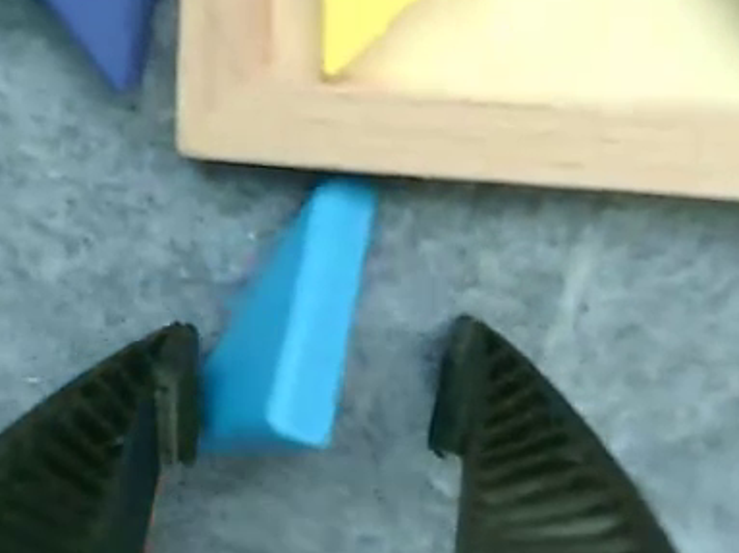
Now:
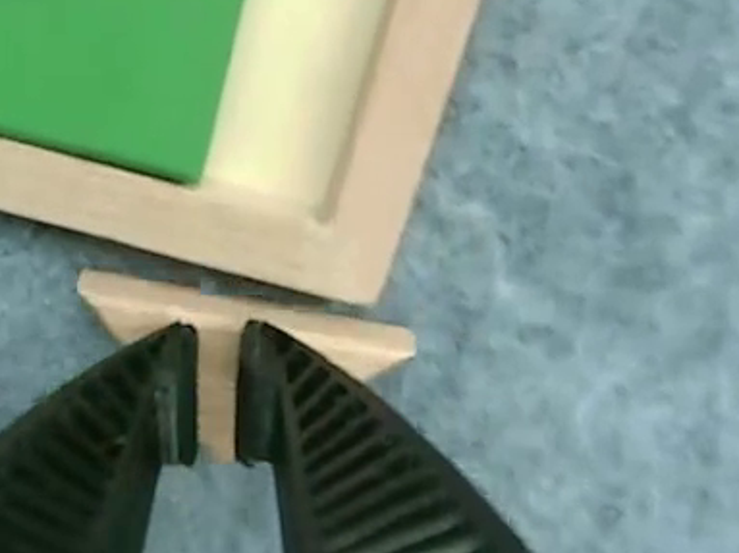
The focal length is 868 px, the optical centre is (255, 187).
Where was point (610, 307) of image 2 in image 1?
out of view
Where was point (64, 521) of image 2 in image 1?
on the gripper
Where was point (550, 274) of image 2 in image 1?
out of view
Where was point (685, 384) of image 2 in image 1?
out of view
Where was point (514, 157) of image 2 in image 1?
out of view
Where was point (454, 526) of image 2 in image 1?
on the gripper
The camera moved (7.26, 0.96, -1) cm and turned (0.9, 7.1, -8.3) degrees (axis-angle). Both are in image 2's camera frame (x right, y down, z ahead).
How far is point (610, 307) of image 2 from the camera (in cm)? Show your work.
Same point in image 1: out of view, so can't triangulate
Estimated depth ≈ 12.4 cm
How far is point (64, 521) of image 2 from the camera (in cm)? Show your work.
Same point in image 1: it moves with the camera, so can't triangulate
Estimated depth ≈ 8.6 cm
